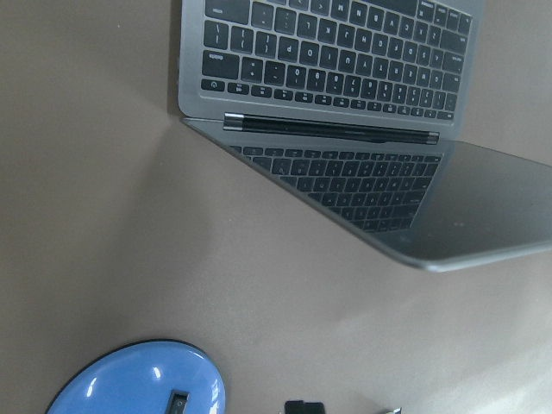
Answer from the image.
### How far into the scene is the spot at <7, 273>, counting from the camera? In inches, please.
Roughly 10 inches.

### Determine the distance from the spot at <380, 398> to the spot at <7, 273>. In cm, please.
Roughly 42 centimetres.

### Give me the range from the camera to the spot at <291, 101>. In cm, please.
Roughly 31 centimetres.

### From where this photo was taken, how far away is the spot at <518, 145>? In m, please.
Roughly 0.51 metres.

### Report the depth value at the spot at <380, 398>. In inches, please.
Roughly 19 inches.

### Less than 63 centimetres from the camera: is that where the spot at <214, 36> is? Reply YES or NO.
YES.

